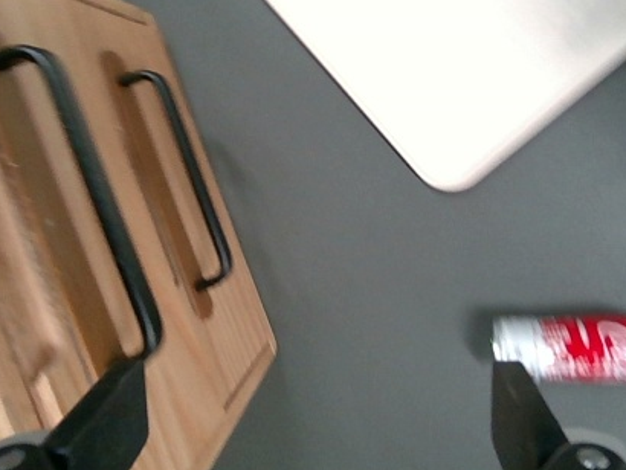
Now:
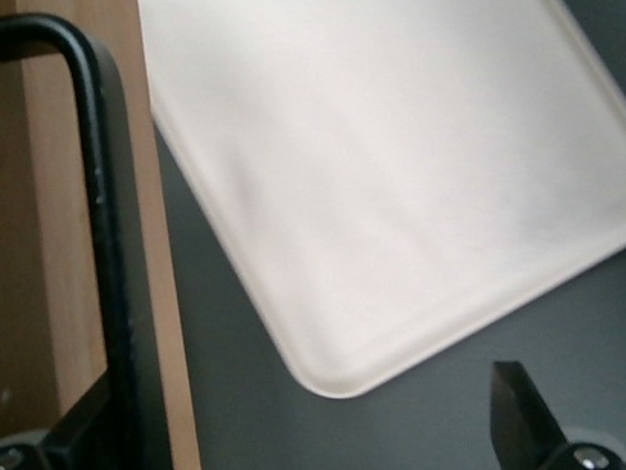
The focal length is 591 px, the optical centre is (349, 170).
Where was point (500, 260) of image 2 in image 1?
[553, 71]
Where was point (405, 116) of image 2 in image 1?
out of view
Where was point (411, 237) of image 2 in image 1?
[487, 67]
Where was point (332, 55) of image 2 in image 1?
out of view
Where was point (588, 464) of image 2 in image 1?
on the gripper
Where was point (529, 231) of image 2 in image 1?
[571, 45]
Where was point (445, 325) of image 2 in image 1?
[522, 125]
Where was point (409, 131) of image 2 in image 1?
out of view
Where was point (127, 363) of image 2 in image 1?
on the gripper
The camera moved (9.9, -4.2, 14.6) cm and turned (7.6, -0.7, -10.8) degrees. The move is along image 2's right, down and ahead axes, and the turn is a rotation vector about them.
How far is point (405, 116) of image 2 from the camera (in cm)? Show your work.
Match in image 1: out of view, so can't triangulate
Estimated depth ≈ 39.6 cm
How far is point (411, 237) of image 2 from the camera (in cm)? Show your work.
Match in image 1: (487, 67)
Lens distortion: small
With the camera's turn undone = (487, 67) rotated by (-7.6, 0.7, 10.8) degrees = (502, 174)
Disparity in x = 502 − 411 = 91 px
Pixels from centre = 502 − 349 = 153 px
Depth = (focal length × move right − pixels from centre × move ahead) / disparity = (591 × 9.9 − 153 × 14.6) / 91 = (5850.9 − 2233.8) / 91 = 3617.1 / 91 = 39.7 cm
